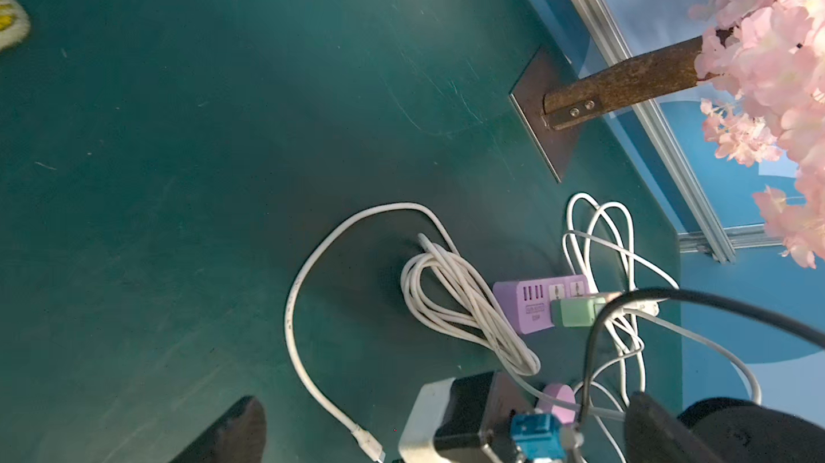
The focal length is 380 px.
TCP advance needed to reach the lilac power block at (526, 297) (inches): 9.1
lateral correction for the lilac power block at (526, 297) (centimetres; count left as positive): -8.2
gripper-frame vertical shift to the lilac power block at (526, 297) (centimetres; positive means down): 18.0
